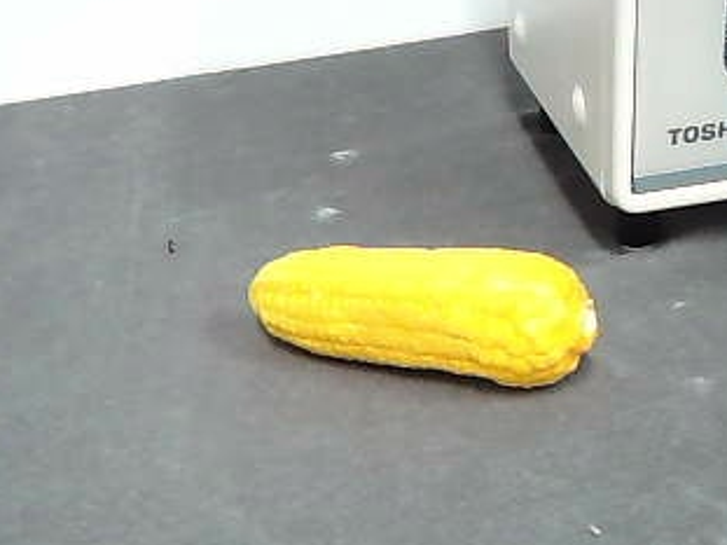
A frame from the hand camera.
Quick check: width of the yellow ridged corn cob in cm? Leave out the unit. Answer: 4.0
